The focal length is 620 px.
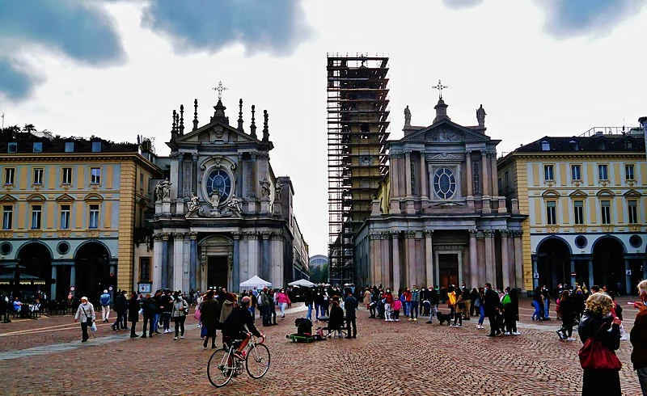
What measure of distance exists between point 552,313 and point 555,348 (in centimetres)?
1907

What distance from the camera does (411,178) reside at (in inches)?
2258

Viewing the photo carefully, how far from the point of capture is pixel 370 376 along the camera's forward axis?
1492 cm

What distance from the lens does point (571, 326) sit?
22938mm

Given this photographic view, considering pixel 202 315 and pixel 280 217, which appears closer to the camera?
pixel 202 315

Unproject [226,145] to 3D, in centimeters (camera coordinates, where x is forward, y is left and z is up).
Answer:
(5681, 892, 481)

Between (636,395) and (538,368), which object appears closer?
(636,395)

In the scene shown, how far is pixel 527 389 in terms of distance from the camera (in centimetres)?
1294

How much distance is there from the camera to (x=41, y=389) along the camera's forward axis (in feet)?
44.8

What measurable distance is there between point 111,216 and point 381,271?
2553 centimetres

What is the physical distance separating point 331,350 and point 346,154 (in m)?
60.0

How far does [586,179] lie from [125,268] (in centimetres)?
4446

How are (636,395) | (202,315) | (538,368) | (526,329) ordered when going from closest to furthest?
1. (636,395)
2. (538,368)
3. (202,315)
4. (526,329)

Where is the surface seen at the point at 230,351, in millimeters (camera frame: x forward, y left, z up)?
(14250, 2143, -3547)

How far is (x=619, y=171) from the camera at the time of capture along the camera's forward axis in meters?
59.5

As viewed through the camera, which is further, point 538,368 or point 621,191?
point 621,191

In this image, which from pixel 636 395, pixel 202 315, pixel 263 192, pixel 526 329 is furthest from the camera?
pixel 263 192

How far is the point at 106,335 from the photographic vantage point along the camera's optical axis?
90.0 feet

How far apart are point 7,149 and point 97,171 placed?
9.35m

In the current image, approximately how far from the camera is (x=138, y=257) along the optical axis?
190ft

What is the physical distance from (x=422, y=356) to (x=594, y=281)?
157 feet

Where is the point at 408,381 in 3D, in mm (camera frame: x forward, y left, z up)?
(14047, -1928, -4198)

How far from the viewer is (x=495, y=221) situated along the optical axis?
186ft
